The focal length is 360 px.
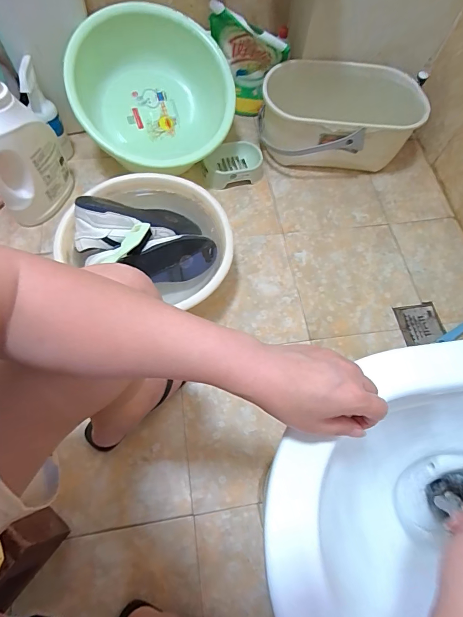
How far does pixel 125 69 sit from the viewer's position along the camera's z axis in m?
0.894

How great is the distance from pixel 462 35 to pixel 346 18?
0.884 ft

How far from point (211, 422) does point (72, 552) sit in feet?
1.019

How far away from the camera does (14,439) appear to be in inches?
14.39

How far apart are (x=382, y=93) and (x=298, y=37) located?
286 millimetres

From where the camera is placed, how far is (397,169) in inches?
39.02

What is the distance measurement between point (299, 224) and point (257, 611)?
0.790m

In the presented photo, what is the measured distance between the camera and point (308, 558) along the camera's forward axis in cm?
31.1

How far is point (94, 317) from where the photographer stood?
0.265 meters

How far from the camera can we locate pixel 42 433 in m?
0.376

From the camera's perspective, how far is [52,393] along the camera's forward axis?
0.361 m

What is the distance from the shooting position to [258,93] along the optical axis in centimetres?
101.7

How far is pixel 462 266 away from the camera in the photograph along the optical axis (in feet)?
2.852

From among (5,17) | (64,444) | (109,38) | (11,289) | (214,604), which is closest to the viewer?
(11,289)

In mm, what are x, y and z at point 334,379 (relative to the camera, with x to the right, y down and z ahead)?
(85, 58, 298)

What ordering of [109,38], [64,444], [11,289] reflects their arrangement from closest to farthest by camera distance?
[11,289] < [64,444] < [109,38]

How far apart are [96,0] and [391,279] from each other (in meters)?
1.014

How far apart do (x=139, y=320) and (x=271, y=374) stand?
4.38 inches

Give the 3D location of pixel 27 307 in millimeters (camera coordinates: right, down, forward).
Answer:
(-142, -1, 252)

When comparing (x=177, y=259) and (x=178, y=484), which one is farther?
(x=177, y=259)

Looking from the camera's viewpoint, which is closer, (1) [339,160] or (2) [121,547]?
(2) [121,547]

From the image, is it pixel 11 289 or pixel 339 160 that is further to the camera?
pixel 339 160

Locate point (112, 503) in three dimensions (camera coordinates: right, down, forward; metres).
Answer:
(-0.212, 0.347, 0.652)
